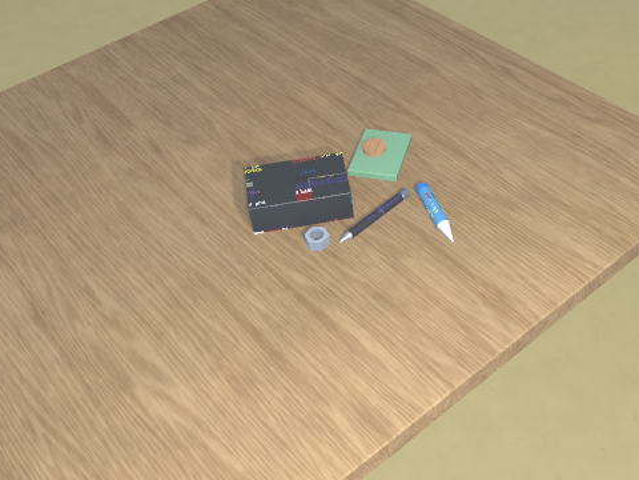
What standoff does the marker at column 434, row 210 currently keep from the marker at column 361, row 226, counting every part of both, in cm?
0.8
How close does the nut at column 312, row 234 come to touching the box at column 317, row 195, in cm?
1.7
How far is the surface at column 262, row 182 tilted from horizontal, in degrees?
0
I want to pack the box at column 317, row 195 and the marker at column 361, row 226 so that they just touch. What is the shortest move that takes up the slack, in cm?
1.5
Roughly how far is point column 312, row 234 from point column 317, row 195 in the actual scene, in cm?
4.5
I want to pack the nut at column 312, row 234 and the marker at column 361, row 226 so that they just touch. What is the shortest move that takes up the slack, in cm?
1.2
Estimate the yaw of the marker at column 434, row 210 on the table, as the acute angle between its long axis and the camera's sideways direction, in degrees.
74
